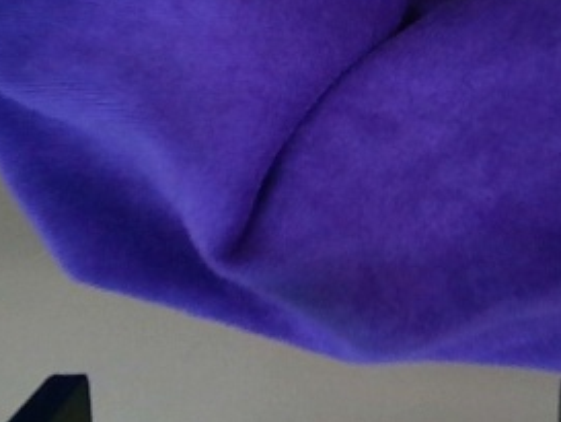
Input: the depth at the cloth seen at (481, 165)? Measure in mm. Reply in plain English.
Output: It's about 211 mm away.
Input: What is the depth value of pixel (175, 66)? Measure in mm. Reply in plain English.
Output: It's roughly 201 mm from the lens.
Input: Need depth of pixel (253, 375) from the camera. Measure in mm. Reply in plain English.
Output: 280 mm or so.
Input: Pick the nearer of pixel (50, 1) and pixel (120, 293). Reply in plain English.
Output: The closer one is pixel (50, 1).
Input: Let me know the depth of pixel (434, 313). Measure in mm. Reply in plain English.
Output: Roughly 226 mm from the viewpoint.
